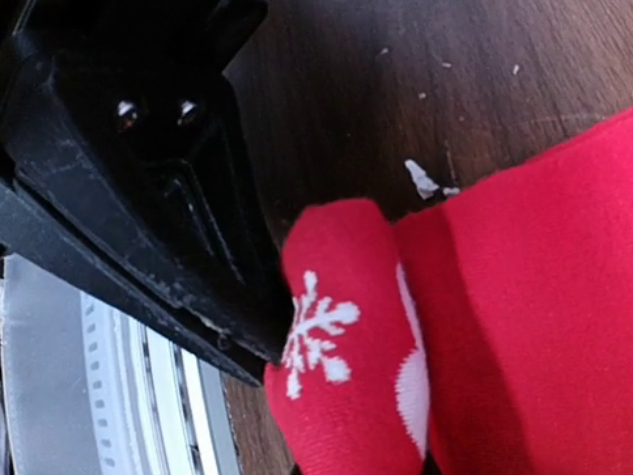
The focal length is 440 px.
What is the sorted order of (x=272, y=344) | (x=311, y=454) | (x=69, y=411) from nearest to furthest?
1. (x=311, y=454)
2. (x=272, y=344)
3. (x=69, y=411)

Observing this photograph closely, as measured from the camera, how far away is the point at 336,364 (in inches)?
2.75

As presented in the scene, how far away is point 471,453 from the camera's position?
3.14 inches

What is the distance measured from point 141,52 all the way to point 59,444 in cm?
32.1

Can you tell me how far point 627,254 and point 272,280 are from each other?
2.98 inches

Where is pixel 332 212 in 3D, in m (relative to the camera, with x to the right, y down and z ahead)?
(0.003, -0.005, 0.086)

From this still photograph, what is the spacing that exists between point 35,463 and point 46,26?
1.486 ft

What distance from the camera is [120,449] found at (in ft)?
0.66

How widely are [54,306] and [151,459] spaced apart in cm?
17.8

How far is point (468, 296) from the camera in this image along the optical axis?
0.09m

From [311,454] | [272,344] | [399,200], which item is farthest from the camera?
[399,200]

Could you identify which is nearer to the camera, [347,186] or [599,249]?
[599,249]

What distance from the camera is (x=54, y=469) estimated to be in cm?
30.0

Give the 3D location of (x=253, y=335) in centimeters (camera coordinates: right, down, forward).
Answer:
(-1.3, 2.0, 8.8)

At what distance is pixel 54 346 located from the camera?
295 mm

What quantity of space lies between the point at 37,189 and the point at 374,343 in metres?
0.07

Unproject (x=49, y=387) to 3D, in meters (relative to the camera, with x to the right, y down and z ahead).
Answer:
(-0.219, 0.123, 0.304)

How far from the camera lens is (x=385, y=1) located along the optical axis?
12.1cm

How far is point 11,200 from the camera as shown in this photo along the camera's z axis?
80mm

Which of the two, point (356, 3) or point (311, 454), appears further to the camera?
point (356, 3)

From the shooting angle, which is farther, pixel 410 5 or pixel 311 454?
pixel 410 5

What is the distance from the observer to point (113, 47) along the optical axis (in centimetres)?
9.4
